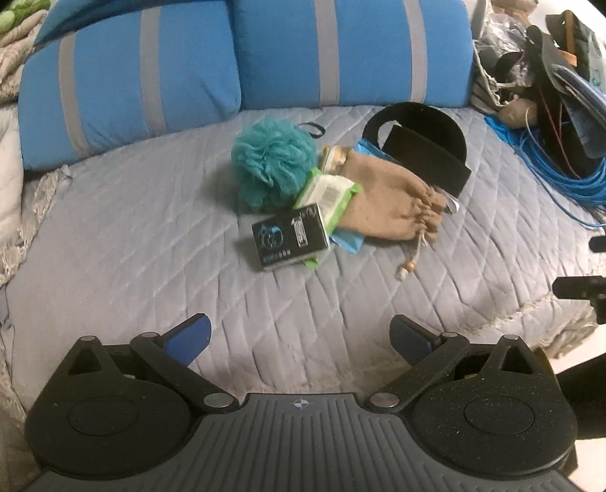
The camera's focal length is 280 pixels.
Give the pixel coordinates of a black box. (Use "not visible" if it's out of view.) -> (290,237)
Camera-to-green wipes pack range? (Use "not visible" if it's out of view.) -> 30.7 centimeters
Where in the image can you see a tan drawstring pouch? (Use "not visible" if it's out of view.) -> (394,204)
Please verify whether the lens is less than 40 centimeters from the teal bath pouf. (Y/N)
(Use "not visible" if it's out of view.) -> Y
